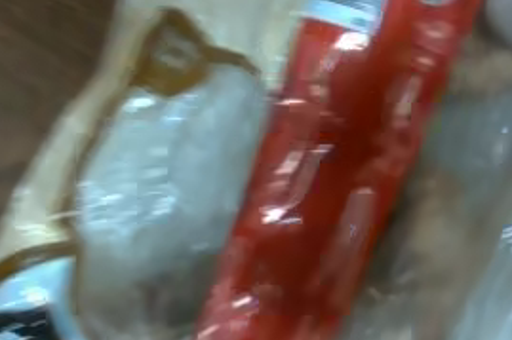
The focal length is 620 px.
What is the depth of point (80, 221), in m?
0.164
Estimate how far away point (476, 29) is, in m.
0.116
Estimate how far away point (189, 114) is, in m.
0.152
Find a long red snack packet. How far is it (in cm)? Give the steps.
Position in the image: (366, 80)
Edge pixels: (252, 176), (383, 222)
Size in pixels = √((383 − 252)² + (222 − 176)²) = 139 px
Real size ≈ 2.8 cm
Distance from the camera = focal length × real size ÷ size in pixels = 620 × 2.8 ÷ 139 = 12.5 cm
